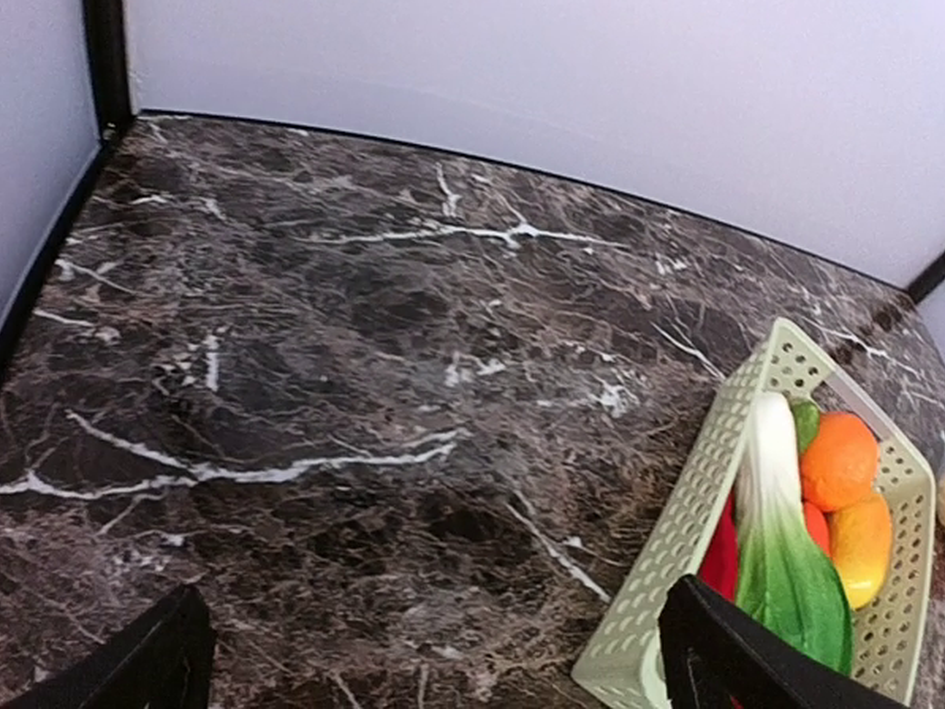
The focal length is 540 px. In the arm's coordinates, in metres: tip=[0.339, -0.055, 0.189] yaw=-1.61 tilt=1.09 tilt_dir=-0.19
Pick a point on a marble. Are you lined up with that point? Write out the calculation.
Marble: pixel (374, 391)
Where the gripper would land, going straight down: (336, 659)
Error right in the image ≈ 0.013 m
Error up in the image ≈ 0.156 m
Image right, in the arm's axes = (cos(yaw), sin(yaw)) = (cos(-1.61), sin(-1.61)) = (-0.039, -0.999)
Image up, in the arm's axes = (-sin(yaw), cos(yaw)) = (0.999, -0.039)
Move = error right × image right + error up × image up = 0.013 × (-0.039, -0.999) + 0.156 × (0.999, -0.039) = (0.155, -0.019) m
New position = tip + move = (0.339, -0.055) + (0.155, -0.019) = (0.494, -0.074) m
Distance to move = √(0.155² + (-0.019)²) = 0.156 m
Lined up (within 0.02 m)? 0.156 ≥ 0.02, so no
